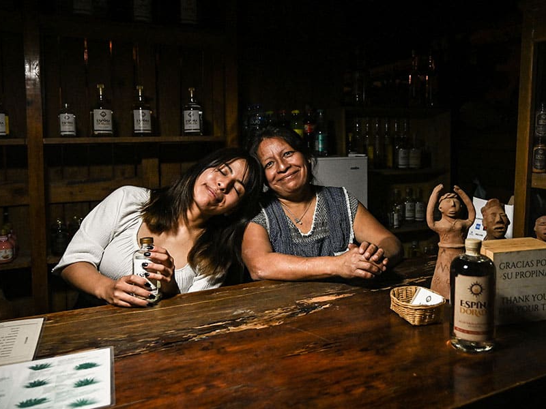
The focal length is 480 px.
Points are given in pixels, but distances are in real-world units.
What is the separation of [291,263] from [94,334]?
2.17ft

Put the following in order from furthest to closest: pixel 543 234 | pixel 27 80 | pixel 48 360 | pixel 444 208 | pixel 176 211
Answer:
pixel 27 80, pixel 176 211, pixel 543 234, pixel 444 208, pixel 48 360

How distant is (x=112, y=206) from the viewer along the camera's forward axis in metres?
1.78

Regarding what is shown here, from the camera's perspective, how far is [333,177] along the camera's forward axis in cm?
303

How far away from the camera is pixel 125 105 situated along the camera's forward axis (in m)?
2.87

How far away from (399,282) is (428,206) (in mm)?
357

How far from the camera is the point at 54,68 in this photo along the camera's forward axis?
8.90 feet

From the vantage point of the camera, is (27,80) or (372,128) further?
(372,128)

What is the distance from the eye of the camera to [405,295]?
131cm

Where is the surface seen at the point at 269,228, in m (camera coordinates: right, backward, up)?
(-0.01, -1.87, -0.09)

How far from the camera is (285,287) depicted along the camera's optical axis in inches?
60.1

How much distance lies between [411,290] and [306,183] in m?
0.78

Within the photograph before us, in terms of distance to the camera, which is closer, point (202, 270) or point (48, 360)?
point (48, 360)

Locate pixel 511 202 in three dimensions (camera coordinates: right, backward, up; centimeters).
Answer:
(107, -215, 1)

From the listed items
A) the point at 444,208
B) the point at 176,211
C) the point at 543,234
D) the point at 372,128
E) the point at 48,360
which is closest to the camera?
the point at 48,360

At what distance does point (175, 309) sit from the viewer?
4.35 ft

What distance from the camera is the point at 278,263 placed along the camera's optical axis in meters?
1.60

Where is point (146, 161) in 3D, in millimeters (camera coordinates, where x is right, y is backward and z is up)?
(-771, -2923, 264)

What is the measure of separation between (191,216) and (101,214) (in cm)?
33

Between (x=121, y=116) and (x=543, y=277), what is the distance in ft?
7.87

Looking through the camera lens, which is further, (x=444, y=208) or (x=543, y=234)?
(x=543, y=234)

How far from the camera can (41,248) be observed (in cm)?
245

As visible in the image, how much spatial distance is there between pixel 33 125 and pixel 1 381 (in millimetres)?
1754
